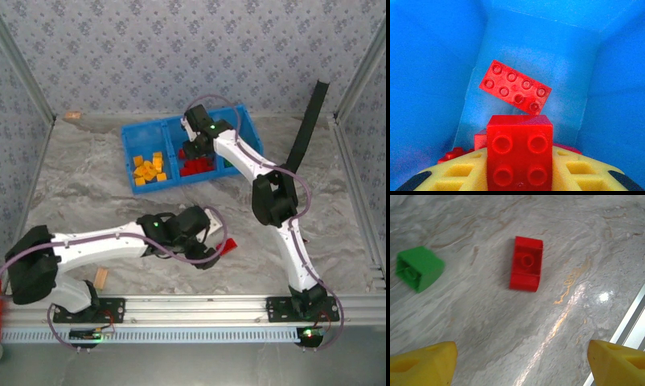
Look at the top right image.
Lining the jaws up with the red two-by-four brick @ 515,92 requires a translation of 0.3 centimeters to the left and 1.2 centimeters up.
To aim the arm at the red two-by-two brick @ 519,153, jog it 0.0 centimeters to the left and 1.5 centimeters up.
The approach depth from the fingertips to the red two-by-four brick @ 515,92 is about 6.5 centimeters.
